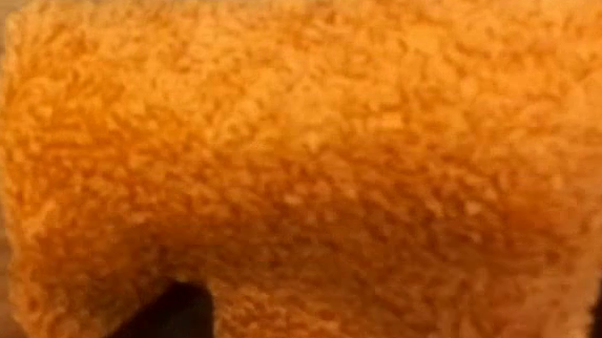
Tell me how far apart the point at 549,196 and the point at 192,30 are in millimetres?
71

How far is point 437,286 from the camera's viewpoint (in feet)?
0.48

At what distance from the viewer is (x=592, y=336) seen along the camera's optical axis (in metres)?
0.16

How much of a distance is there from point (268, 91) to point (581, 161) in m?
0.06

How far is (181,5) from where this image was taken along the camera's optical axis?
14.1 cm

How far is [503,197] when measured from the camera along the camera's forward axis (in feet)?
0.46

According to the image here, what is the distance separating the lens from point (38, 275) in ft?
0.46

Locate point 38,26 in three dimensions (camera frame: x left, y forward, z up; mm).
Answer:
(47, 136, 26)

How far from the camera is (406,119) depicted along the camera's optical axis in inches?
5.44

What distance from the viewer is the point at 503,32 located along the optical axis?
14.1 cm

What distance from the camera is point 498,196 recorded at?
0.14 m

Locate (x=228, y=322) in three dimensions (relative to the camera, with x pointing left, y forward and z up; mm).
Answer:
(14, 149, -30)

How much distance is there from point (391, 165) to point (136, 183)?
0.150 feet

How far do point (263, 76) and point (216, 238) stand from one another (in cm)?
3.1

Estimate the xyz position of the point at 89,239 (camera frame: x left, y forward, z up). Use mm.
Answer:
(39, 140, -13)

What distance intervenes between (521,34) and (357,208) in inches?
1.68

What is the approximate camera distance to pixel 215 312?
0.482ft

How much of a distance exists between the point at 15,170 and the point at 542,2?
3.93 inches
